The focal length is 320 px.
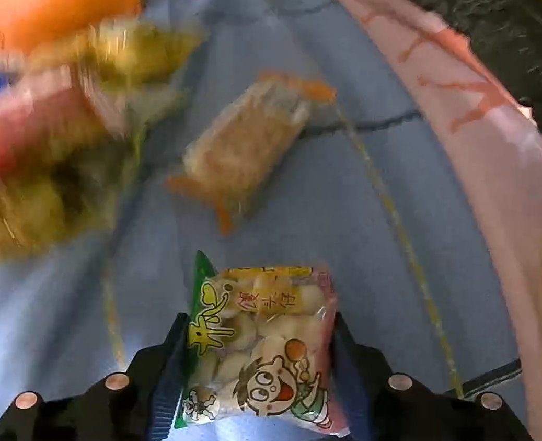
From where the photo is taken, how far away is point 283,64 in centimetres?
25.0

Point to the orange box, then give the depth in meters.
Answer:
[39,3], 0.208 meters

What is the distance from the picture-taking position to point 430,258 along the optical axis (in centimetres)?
16.5

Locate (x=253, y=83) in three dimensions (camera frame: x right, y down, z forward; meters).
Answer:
(-0.013, -0.107, 0.237)

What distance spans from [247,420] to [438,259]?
5.16 inches

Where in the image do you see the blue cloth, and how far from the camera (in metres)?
(311,217), 0.182 metres

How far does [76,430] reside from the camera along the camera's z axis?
0.162 feet

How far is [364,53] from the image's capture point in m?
0.257

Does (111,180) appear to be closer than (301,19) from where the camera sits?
Yes

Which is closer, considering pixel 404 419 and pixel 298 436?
pixel 404 419

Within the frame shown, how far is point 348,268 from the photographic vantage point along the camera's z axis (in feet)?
0.540

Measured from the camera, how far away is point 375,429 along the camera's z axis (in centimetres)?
6.0

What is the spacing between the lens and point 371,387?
7.0 cm

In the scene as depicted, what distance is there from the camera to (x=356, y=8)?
0.964 ft

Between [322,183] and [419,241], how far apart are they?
2.65 inches

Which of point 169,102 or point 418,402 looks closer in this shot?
point 418,402

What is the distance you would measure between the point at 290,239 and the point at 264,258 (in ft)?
0.058

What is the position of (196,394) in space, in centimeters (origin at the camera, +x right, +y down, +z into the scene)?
(-2.3, 5.5, 9.0)

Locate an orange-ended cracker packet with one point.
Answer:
(243, 144)

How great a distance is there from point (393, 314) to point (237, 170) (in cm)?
12.3
